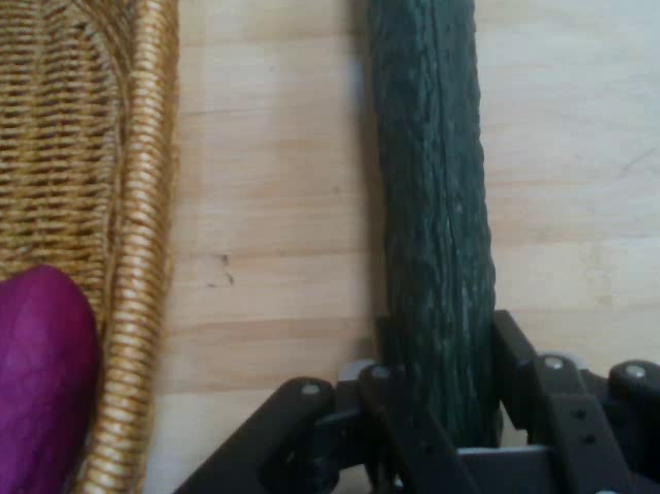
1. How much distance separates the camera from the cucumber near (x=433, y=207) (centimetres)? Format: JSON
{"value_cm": 16.9}
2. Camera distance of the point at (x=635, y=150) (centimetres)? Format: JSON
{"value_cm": 20.3}
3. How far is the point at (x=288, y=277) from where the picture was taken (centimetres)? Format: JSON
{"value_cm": 20.2}
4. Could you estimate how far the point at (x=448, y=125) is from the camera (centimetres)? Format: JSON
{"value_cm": 17.5}
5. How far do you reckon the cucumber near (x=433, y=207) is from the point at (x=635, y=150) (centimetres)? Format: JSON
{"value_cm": 8.1}
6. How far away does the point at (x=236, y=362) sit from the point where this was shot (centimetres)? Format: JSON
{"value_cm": 19.6}
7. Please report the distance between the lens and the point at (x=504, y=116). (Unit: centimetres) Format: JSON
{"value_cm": 21.1}
